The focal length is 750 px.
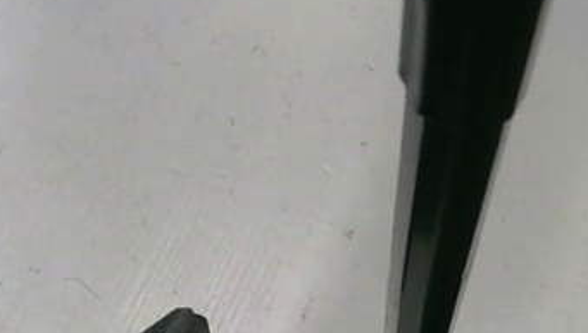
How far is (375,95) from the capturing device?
0.370m

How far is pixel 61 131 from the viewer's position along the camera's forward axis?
36.4 centimetres

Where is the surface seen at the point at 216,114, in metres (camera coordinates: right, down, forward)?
(-0.037, -0.024, 0.367)

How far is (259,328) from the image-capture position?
1.136ft

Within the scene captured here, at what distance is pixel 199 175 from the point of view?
1.184 ft

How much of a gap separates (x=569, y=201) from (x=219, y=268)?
0.569ft

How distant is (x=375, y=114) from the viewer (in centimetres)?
36.8

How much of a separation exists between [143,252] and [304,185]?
0.082 metres

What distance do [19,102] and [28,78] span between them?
0.041ft

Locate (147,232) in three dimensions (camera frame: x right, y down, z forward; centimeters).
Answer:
(-6.9, 3.2, 35.5)

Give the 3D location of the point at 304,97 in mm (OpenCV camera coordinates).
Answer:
(6, -33, 369)

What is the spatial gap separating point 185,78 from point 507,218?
170mm

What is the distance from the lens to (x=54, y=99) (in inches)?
14.46

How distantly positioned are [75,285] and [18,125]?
0.267 feet

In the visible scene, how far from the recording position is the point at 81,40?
373 millimetres

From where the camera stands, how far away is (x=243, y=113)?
0.367 meters

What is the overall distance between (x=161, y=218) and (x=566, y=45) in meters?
0.218

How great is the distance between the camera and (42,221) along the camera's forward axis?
0.355 metres
